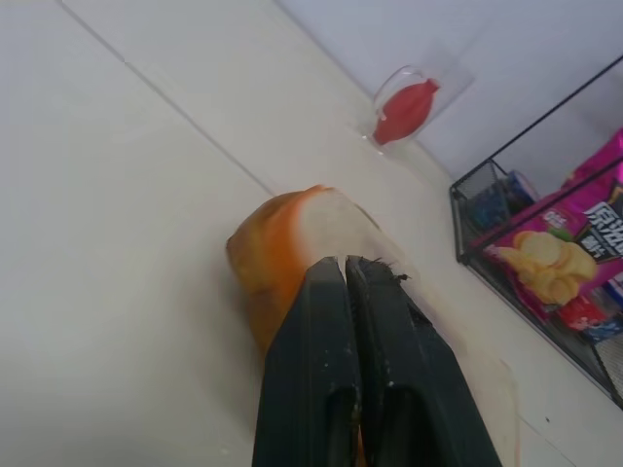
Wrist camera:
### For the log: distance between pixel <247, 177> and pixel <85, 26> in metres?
About 0.141 m

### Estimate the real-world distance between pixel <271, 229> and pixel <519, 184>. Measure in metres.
About 0.443 m

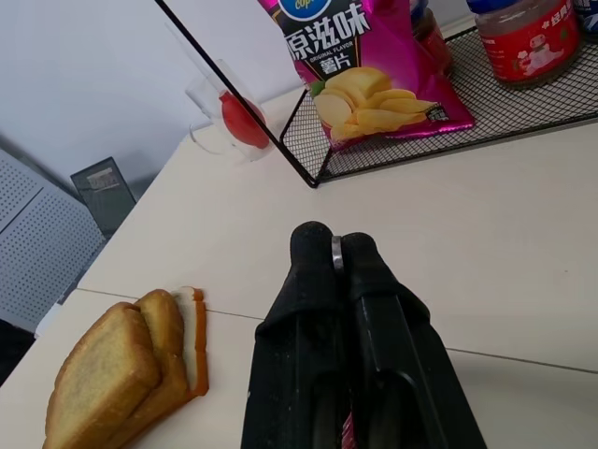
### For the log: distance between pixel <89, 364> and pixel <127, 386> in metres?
About 0.084 m

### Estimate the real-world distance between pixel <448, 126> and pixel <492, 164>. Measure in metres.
About 0.058 m

